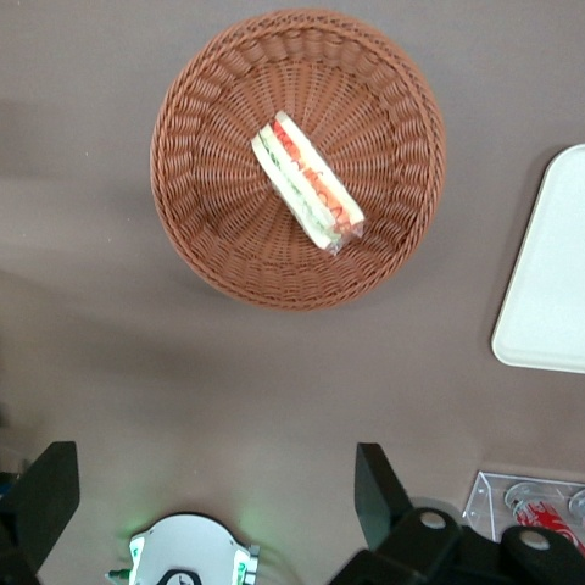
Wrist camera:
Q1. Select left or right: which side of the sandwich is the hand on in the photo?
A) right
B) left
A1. B

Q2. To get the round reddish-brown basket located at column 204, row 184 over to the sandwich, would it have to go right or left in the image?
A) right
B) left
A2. A

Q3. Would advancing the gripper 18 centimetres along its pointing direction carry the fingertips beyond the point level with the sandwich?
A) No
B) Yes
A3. A

